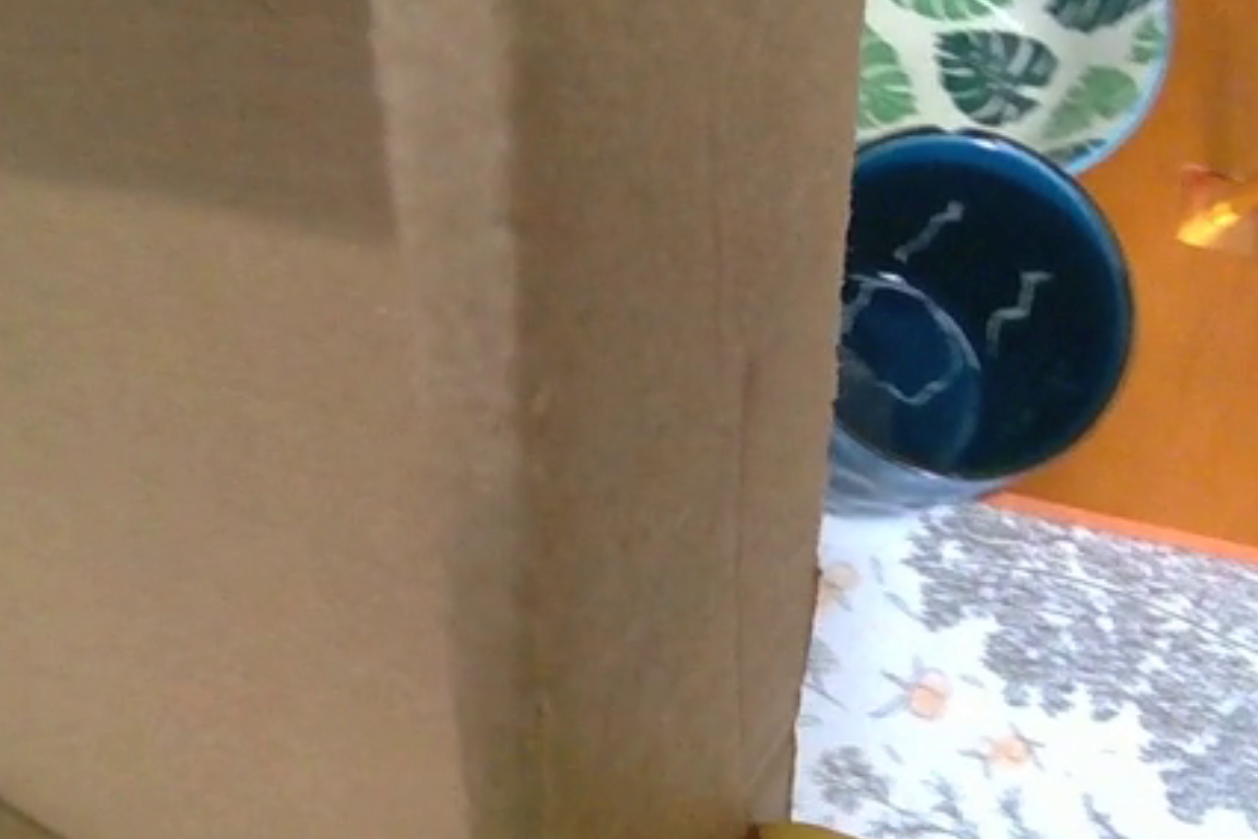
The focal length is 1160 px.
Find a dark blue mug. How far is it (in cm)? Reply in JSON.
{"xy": [987, 305], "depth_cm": 32.6}
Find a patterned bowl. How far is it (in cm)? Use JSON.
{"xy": [1020, 16], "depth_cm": 36.8}
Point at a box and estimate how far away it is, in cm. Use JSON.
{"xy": [264, 225], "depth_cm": 12.7}
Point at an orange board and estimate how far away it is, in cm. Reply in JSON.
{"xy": [1235, 447], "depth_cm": 34.7}
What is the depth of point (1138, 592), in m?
0.353
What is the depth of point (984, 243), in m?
0.308
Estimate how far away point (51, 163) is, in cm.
13.9
